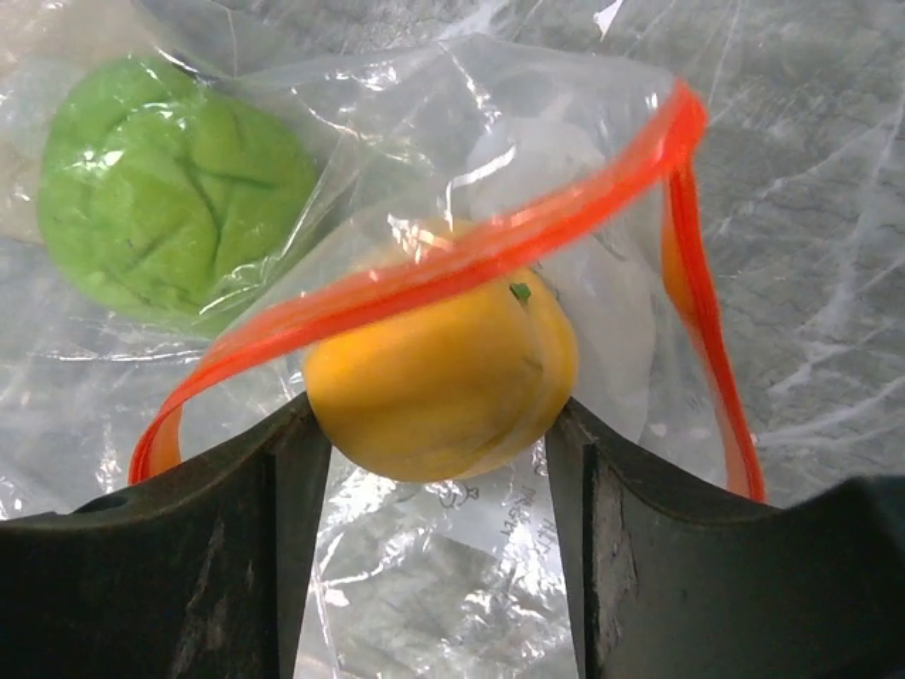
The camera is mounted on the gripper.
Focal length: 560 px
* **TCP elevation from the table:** 23mm
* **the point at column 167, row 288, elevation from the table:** 48mm
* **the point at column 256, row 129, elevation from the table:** 33mm
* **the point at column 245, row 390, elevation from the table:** 0mm
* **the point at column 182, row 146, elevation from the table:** 48mm
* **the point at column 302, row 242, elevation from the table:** 24mm
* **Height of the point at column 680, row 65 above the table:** 0mm
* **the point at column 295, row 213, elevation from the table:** 27mm
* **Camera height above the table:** 166mm
